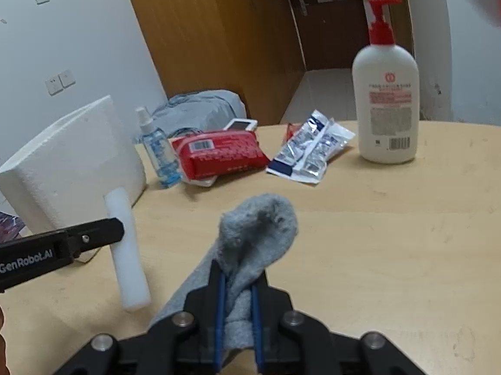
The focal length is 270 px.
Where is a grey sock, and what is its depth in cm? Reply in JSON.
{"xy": [256, 233], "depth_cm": 10.7}
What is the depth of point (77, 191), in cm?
29.1
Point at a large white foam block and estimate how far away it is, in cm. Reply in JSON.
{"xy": [56, 183], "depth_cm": 26.3}
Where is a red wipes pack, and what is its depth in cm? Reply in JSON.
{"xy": [213, 153], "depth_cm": 33.4}
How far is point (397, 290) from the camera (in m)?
0.174
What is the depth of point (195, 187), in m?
0.377
